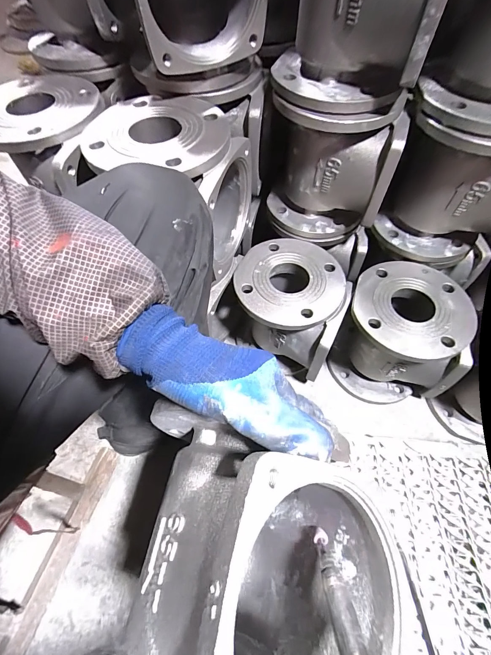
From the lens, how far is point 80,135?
0.402 meters

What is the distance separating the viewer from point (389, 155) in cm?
42.8

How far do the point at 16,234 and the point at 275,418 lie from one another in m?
0.216

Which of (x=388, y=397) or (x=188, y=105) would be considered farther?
(x=388, y=397)

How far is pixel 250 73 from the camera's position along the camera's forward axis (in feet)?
1.536

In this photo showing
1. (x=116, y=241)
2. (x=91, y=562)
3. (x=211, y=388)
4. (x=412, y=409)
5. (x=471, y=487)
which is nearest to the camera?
(x=211, y=388)

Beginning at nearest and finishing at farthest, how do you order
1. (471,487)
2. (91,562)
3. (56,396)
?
(56,396) → (471,487) → (91,562)

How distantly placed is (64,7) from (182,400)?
0.566 metres

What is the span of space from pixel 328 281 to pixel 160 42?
0.381 meters

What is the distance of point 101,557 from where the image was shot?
1.658 ft

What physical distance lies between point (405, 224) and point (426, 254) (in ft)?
0.205

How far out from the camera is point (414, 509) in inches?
14.17

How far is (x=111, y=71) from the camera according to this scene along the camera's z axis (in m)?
0.489

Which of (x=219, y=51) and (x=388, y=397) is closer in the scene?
(x=219, y=51)

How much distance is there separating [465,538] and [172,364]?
36.6 cm

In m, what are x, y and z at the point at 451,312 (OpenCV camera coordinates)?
(0.307, -0.022, 0.490)

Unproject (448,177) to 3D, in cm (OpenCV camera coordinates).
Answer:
(28.3, -20.8, 45.8)

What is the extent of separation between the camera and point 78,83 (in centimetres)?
46.7

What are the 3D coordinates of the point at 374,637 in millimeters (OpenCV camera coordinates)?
(86, 207, 219)

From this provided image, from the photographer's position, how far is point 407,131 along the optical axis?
1.417 feet

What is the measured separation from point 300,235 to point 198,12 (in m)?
0.360

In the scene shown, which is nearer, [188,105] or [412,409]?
[188,105]

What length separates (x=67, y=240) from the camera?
0.740 ft
